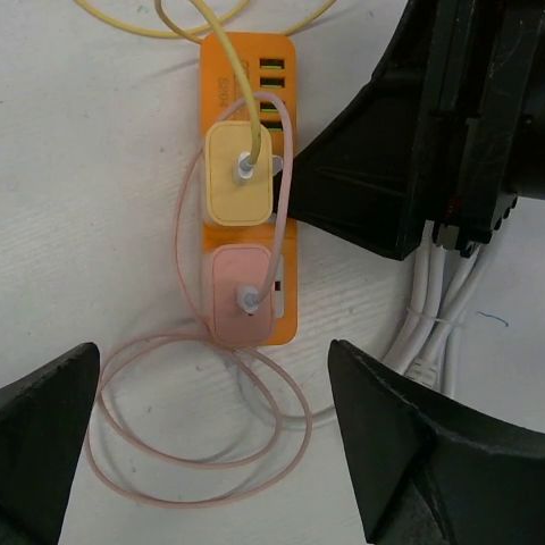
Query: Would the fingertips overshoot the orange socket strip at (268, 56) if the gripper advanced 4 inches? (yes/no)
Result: no
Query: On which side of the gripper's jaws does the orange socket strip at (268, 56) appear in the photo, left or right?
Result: right
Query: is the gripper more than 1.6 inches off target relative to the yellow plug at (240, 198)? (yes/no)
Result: no
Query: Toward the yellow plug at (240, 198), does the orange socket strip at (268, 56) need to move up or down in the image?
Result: down
